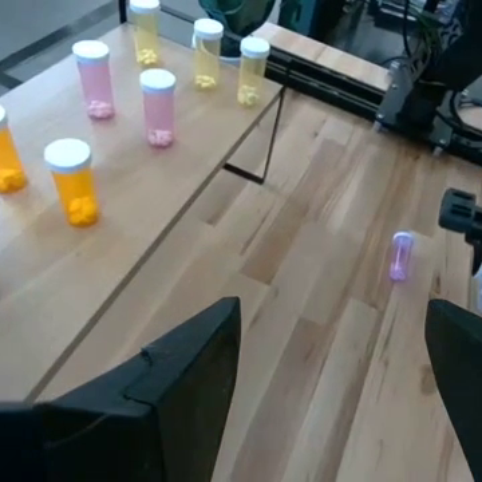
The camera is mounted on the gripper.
Input: If the arm jogs its gripper a bit to the right in the camera image, does that move it toward or away from the yellow bottle @ (x=66, y=153)?
Output: away from
Input: Under the rule 'ignore the white ribbed cap @ (x=206, y=26) unless it is the nearer of it and the yellow bottle @ (x=66, y=153) to the lens', is the white ribbed cap @ (x=206, y=26) ignored?
Output: yes
Input: When passing the yellow bottle @ (x=66, y=153) over to the white ribbed cap @ (x=206, y=26), does the object travel rightward in the photo?
Output: yes
Input: Which would a tape measure from the camera show a smaller reading for, the white ribbed cap @ (x=206, y=26) or the yellow bottle @ (x=66, y=153)?
Output: the yellow bottle
